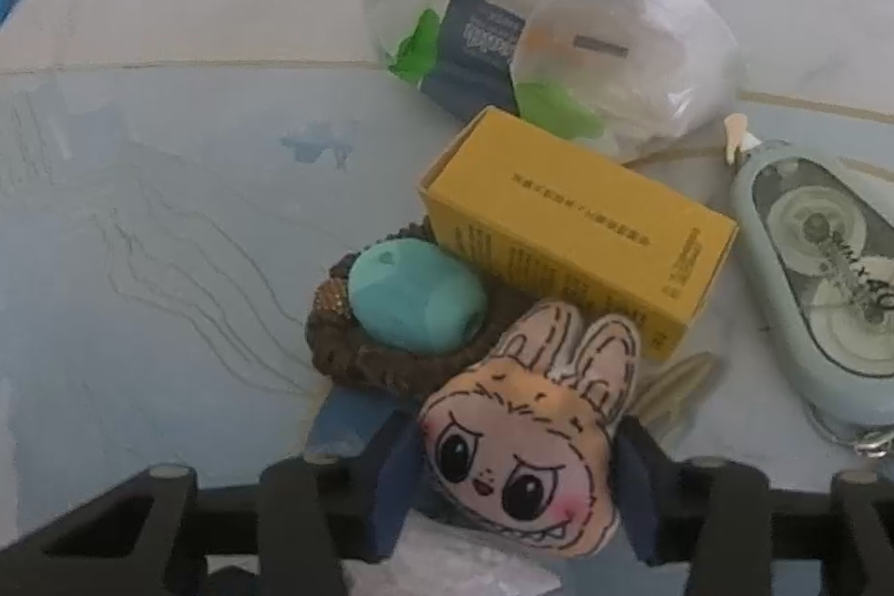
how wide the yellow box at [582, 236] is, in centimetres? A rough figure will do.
4 centimetres
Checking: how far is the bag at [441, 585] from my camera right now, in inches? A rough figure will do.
5 inches
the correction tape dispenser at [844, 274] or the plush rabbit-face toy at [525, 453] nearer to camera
the plush rabbit-face toy
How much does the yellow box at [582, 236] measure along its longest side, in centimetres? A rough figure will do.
7 centimetres
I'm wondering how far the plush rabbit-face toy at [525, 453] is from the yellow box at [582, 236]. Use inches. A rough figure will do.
2 inches
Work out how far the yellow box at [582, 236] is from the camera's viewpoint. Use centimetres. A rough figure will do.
16 centimetres
